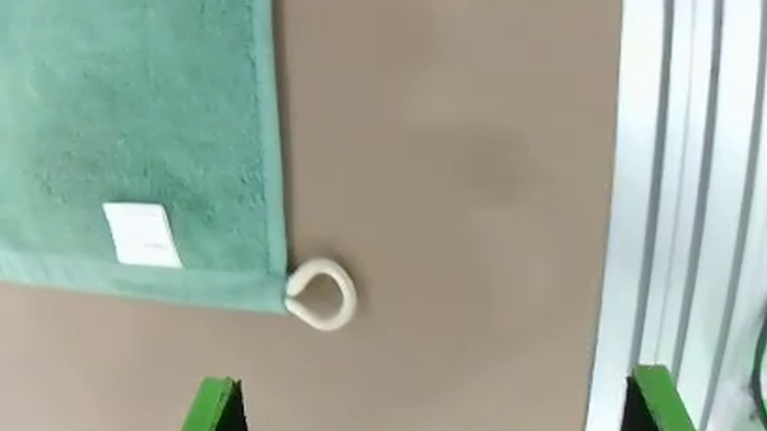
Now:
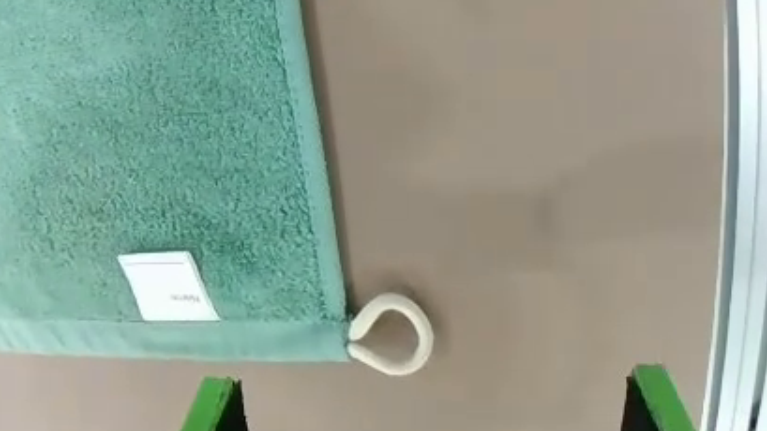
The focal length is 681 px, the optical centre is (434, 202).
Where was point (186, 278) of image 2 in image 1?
[158, 228]
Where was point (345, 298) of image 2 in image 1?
[287, 259]
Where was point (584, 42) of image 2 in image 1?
[498, 65]
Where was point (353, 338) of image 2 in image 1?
[290, 293]
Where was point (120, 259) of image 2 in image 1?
[105, 207]
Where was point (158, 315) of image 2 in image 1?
[132, 259]
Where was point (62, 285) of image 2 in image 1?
[54, 225]
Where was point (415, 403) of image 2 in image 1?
[337, 356]
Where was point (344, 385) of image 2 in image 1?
[279, 333]
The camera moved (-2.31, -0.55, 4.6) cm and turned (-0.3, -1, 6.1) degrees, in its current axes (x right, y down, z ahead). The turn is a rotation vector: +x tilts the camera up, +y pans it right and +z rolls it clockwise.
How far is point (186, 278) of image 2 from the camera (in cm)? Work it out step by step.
Same point in image 1: (158, 228)
Lens distortion: too large to triangulate
Estimated depth: about 23.8 cm
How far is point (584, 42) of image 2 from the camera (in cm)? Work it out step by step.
Same point in image 1: (498, 65)
Lens distortion: small
With the camera's turn undone = (498, 65) rotated by (0.3, 1, -6.1) degrees = (495, 54)
Disparity in x = 495 - 584 = -89 px
Pixels from centre = 495 - 434 = 61 px
Depth = (focal length * move right - pixels from centre * move ahead) / disparity = (681 * (-2.31) - 61 * 4.6) / (-89) = (-1573.11 - 280.6) / (-89) = -1853.71 / (-89) = 20.8 cm
